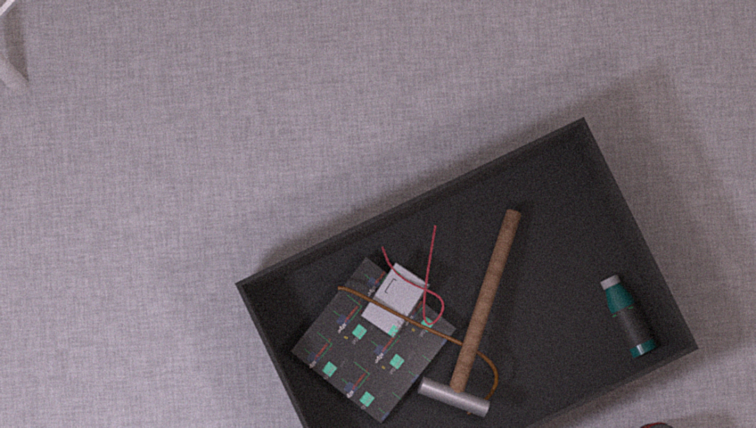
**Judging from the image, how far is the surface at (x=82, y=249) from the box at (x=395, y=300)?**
0.52 metres

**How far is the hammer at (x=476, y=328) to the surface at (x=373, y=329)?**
0.17 metres

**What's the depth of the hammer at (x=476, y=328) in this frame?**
The camera is 3.35 metres from the hammer at (x=476, y=328).

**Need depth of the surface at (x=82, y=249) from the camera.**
I'd estimate 3.45 metres.

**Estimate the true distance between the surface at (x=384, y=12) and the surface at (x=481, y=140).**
~0.26 metres

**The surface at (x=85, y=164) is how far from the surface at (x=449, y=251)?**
0.61 metres

